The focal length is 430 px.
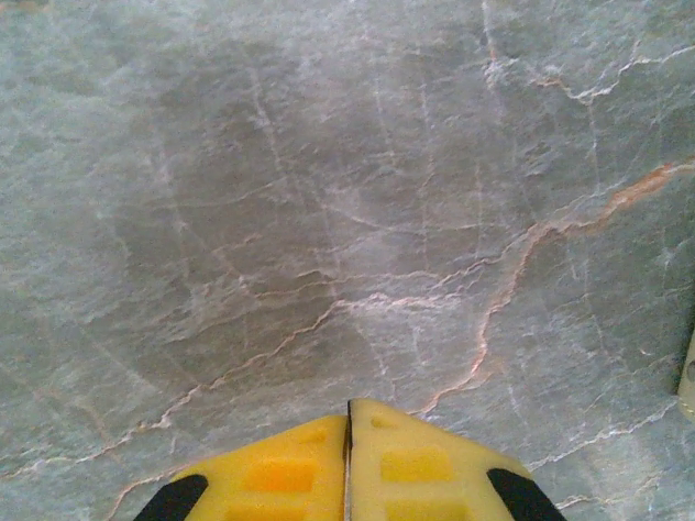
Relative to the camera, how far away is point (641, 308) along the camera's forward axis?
5.07 inches

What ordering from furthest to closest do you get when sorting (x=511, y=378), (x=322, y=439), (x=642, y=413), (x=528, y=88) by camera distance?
(x=642, y=413) > (x=511, y=378) > (x=528, y=88) > (x=322, y=439)

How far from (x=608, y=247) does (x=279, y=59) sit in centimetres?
9.8

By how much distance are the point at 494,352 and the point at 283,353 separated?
0.058 meters

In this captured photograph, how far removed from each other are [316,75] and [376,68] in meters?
0.012

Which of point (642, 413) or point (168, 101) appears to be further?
point (642, 413)

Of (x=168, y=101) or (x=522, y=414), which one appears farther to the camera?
(x=522, y=414)

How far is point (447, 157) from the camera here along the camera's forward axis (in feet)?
0.319

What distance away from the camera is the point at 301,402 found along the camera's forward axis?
10.8 centimetres

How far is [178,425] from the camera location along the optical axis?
10.1 cm

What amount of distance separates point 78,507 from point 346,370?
0.071m

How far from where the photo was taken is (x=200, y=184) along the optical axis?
0.279 feet

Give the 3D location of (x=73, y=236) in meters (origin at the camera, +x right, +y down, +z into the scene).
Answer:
(-0.053, -0.005, 0.082)

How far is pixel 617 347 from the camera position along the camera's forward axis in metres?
0.132

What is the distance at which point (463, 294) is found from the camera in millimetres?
110

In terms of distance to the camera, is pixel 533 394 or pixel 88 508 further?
pixel 533 394

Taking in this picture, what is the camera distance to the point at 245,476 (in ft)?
0.218

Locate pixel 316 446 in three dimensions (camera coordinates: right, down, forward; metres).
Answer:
(-0.005, 0.031, 0.072)

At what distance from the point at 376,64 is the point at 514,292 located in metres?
0.067

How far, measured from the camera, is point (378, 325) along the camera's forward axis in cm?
10.7

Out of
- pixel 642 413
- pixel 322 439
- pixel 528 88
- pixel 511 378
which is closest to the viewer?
pixel 322 439

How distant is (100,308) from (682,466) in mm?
203

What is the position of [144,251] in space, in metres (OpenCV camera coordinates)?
(-0.041, -0.002, 0.086)
